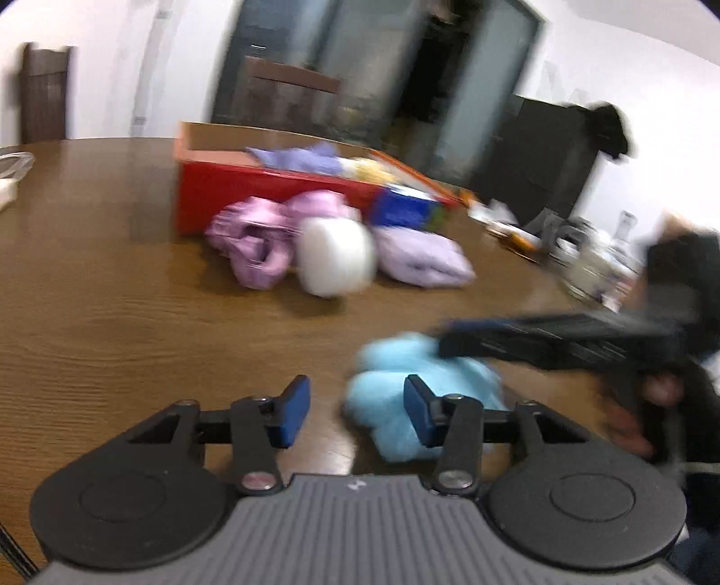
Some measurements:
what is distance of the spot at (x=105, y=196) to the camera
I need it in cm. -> It's 28.8 cm away.
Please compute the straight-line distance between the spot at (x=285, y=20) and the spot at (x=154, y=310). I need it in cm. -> It's about 212.8 cm.
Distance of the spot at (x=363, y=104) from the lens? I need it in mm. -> It's about 2041 mm away.
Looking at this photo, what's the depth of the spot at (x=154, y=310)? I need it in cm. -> About 19.2 cm.
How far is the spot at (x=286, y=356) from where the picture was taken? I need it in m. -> Approximately 0.202 m.
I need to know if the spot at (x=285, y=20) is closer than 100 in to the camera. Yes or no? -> Yes
